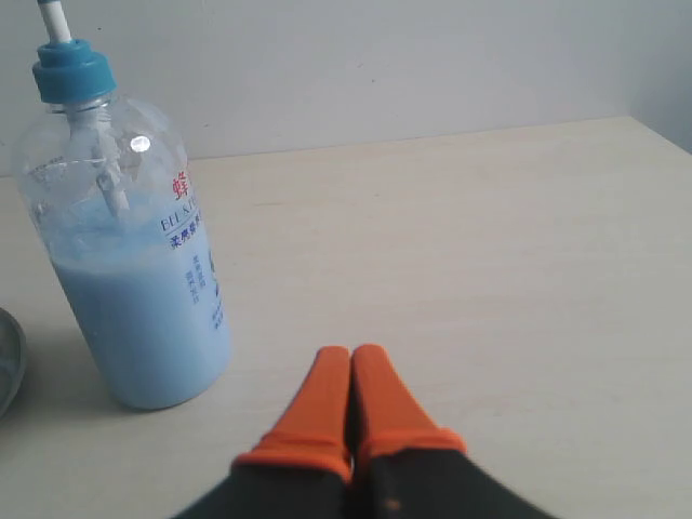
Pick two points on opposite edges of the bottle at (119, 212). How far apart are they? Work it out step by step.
Actual size ≈ 22.0 cm
Endpoints: (49, 43), (196, 394)
Size in the image = √((196 − 49)² + (394 − 43)²) = 381 px
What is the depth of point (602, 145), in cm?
63.8
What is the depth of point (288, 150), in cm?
68.5
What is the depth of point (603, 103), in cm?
68.4
